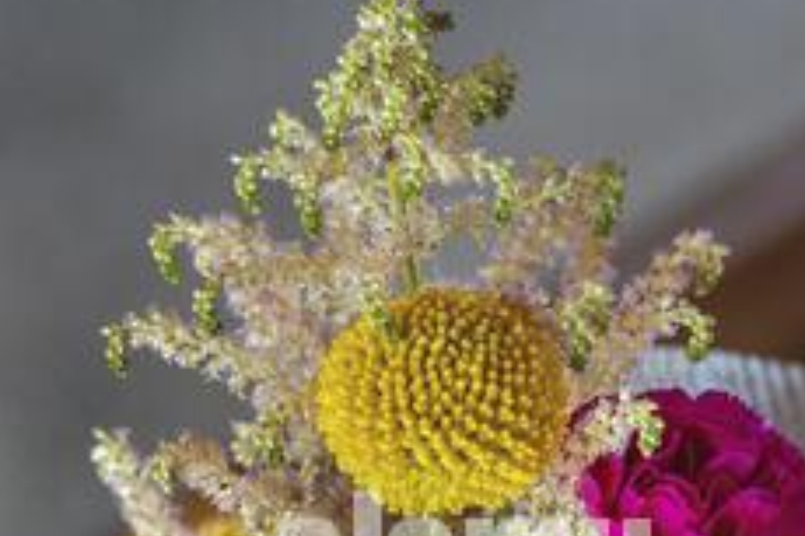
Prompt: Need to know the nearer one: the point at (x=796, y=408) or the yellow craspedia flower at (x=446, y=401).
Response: the yellow craspedia flower at (x=446, y=401)

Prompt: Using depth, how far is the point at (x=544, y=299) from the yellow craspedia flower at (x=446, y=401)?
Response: roughly 3.2cm

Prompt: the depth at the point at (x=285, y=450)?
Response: roughly 52.3cm

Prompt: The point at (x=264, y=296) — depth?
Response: roughly 52.2cm

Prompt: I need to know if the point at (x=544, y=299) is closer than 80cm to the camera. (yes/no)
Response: yes

